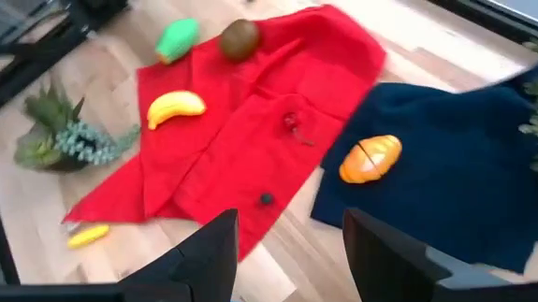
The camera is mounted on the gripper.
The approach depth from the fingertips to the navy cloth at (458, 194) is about 0.204m.
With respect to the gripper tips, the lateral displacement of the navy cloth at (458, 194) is 0.201m to the right.
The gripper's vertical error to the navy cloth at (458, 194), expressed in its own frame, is 0.088m down.
